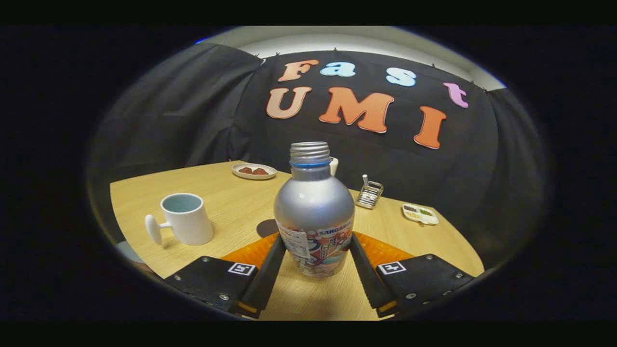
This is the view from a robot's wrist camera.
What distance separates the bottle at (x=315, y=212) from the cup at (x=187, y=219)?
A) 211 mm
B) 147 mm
A
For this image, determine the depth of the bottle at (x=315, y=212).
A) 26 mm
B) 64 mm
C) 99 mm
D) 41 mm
C
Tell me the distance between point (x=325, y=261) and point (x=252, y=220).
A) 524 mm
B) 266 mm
B
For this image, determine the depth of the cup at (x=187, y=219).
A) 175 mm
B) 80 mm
A
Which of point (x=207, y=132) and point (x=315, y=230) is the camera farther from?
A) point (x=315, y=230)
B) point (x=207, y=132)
B
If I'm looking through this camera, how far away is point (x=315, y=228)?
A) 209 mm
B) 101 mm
B
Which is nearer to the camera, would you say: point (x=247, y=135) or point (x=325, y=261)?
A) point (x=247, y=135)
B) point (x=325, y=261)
B
